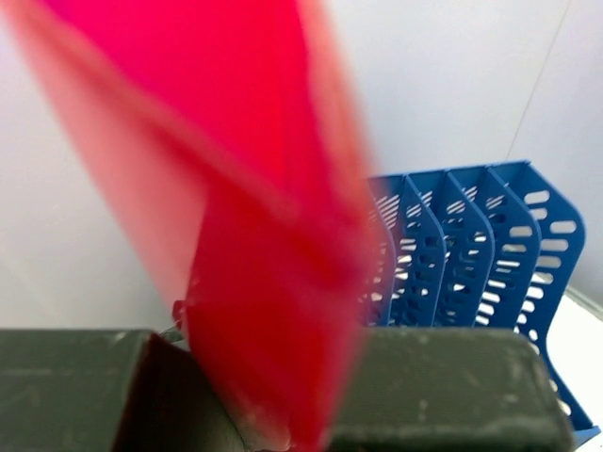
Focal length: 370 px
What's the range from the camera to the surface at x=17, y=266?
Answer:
37 centimeters.
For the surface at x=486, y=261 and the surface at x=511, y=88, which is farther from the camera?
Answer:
The surface at x=511, y=88.
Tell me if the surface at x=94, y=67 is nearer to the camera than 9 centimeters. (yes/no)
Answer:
No.
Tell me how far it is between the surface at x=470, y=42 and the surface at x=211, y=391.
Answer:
60 centimeters.
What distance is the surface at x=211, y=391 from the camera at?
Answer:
5 centimeters.
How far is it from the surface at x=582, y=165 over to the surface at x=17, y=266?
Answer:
83 centimeters.
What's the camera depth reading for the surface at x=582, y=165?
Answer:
63 centimeters.
